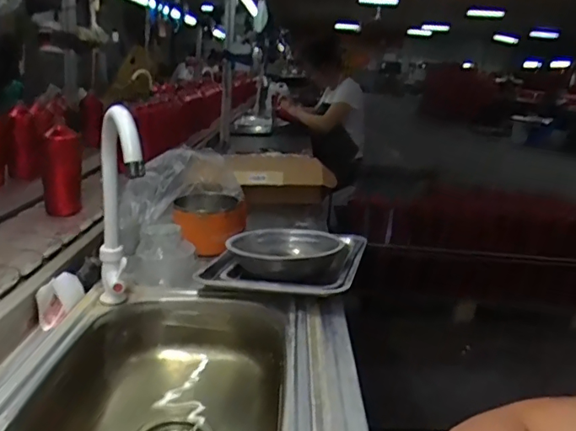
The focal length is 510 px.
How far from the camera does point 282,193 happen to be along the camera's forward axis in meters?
1.32

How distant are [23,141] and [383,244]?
4.828ft

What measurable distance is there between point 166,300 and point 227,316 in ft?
0.35

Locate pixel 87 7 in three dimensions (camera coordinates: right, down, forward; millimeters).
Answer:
(-978, -1013, 2495)

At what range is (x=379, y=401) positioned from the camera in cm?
140.7

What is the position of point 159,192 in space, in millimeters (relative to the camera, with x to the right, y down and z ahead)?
(-255, -46, 1021)

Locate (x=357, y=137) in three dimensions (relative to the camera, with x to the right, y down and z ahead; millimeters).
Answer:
(346, -390, 2558)

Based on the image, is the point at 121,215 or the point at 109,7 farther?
the point at 109,7

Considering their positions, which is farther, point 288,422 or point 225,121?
point 225,121

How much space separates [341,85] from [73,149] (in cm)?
173.5

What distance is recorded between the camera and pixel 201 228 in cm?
100.5

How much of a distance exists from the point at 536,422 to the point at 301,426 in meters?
0.31

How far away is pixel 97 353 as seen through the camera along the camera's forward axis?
769 millimetres

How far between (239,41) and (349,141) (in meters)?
0.82

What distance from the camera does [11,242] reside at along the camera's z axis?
98.2cm

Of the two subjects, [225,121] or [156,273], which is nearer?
[156,273]

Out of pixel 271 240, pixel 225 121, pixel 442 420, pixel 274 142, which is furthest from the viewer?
pixel 274 142

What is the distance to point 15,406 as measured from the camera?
0.57 meters

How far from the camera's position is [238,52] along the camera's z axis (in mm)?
2011

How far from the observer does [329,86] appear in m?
2.64

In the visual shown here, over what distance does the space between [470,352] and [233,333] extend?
138.0cm

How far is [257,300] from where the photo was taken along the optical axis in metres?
0.82

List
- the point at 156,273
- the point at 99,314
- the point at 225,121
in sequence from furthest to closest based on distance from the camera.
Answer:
1. the point at 225,121
2. the point at 156,273
3. the point at 99,314
